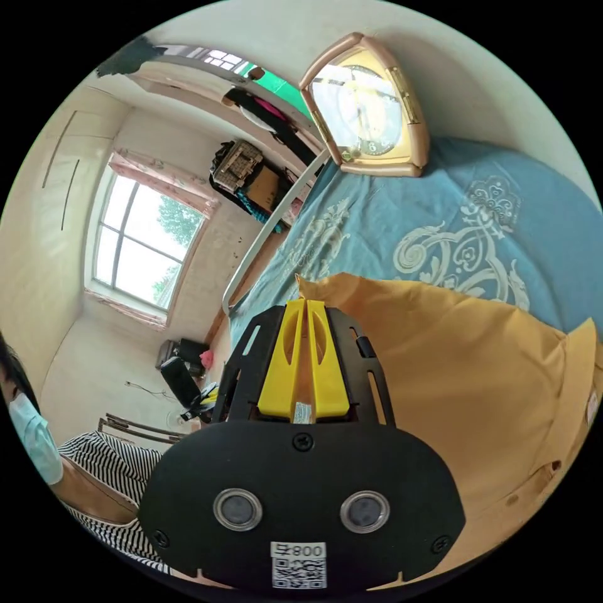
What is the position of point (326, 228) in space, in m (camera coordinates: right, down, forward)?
(0.073, -0.238, 0.507)

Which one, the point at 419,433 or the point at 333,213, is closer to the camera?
the point at 419,433

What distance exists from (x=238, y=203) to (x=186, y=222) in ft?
4.177

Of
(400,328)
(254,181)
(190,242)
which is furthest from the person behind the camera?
(190,242)

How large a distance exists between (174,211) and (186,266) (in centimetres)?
101.3

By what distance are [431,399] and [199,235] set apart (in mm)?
3283

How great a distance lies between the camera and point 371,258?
34.3 cm

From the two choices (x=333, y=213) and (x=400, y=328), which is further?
(x=333, y=213)

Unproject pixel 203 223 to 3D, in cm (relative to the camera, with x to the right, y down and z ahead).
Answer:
(-162.2, -133.9, 240.7)

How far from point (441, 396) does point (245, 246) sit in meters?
3.222

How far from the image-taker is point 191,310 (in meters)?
3.250

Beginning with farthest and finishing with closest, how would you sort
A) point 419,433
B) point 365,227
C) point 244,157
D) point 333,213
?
point 244,157, point 333,213, point 365,227, point 419,433

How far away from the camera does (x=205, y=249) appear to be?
268.7cm

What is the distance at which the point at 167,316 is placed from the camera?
3086 millimetres

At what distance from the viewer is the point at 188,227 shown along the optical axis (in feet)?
8.087

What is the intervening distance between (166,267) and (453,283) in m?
3.948

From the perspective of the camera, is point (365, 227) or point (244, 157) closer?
point (365, 227)

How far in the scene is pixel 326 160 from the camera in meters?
0.567

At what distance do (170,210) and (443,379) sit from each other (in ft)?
11.663

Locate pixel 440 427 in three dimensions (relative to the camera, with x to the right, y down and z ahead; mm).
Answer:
(169, 150, 144)

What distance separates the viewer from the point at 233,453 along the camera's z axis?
3.9 cm

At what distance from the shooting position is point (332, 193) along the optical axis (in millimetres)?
555

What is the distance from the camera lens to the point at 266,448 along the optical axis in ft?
0.137
